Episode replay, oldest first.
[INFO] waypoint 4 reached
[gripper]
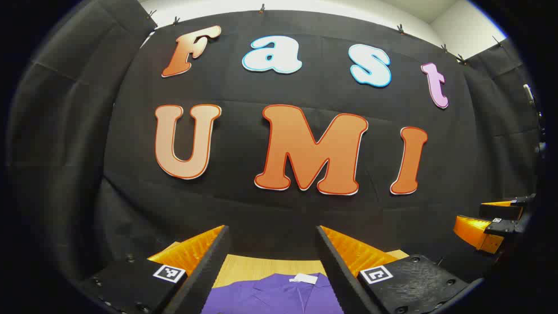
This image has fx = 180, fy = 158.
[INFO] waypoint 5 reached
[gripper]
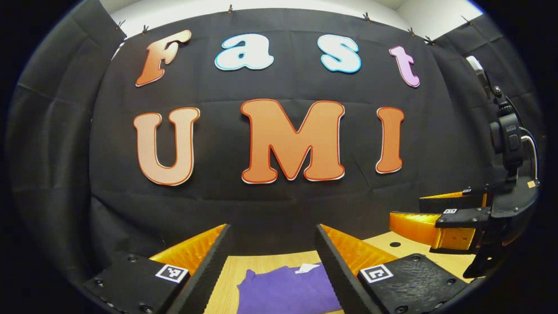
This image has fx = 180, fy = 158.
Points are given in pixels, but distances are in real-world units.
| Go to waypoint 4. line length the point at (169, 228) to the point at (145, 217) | 15 cm |
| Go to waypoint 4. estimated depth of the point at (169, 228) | 66 cm |
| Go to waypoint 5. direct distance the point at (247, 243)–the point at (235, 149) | 41 cm |
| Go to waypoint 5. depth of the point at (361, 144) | 64 cm |
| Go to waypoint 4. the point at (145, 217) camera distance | 65 cm |
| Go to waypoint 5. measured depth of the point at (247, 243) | 62 cm |
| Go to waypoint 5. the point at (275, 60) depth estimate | 59 cm |
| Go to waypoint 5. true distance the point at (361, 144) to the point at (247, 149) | 42 cm |
